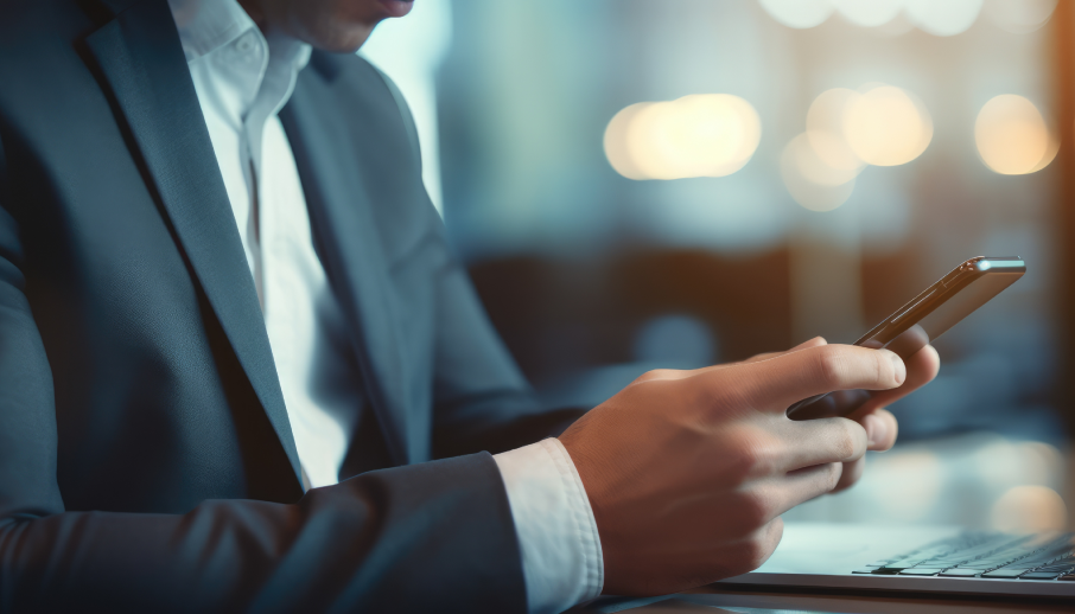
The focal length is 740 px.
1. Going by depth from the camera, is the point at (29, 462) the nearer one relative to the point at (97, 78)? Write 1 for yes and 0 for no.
1
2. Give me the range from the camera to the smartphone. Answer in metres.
0.362
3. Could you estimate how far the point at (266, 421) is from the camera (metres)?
0.430
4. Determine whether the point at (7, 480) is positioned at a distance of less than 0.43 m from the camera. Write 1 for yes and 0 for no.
1
